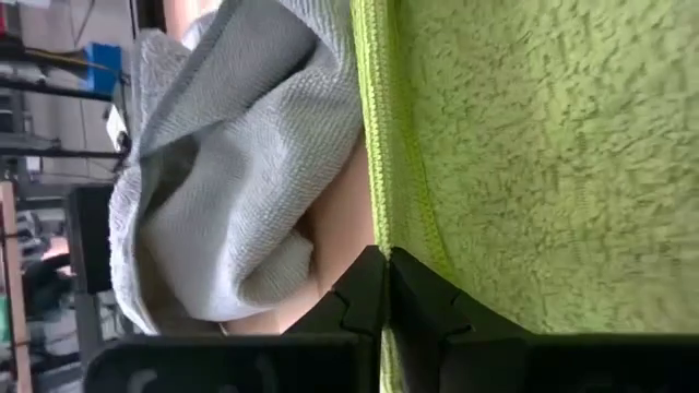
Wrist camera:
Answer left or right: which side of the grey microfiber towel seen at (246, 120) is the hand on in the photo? right
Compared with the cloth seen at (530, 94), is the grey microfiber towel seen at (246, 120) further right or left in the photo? left
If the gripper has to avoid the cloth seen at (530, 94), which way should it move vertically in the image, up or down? down
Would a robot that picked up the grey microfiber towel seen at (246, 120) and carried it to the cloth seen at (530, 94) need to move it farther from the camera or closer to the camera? closer
